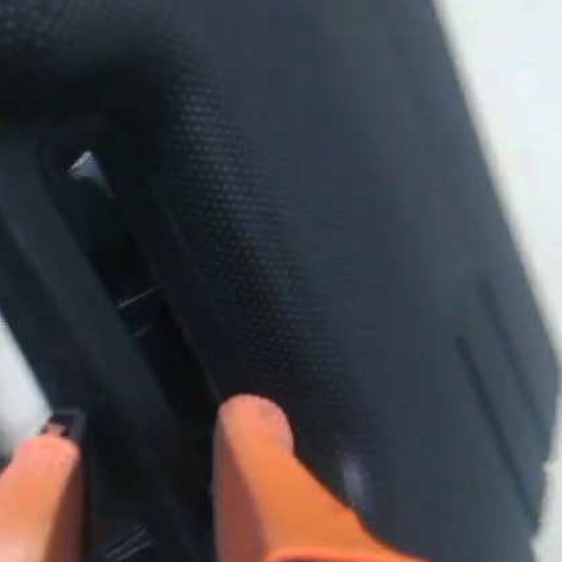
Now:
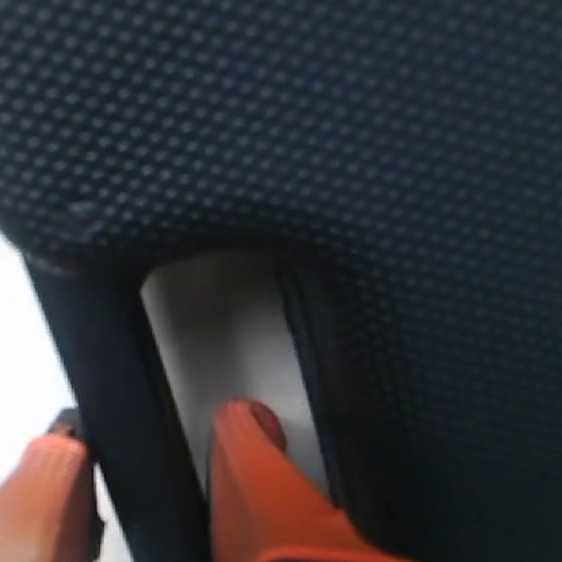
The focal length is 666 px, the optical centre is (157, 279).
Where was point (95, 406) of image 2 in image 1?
moved
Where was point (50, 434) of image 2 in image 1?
on the gripper
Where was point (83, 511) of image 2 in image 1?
on the gripper
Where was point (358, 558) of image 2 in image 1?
on the gripper
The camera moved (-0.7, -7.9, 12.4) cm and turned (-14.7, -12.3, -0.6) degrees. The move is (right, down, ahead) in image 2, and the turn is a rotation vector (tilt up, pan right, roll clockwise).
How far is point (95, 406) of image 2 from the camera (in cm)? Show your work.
In image 1: it moved, so can't triangulate
Depth by eye ~ 10.1 cm
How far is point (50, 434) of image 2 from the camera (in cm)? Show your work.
In image 1: it moves with the camera, so can't triangulate
Depth by eye ~ 10.3 cm
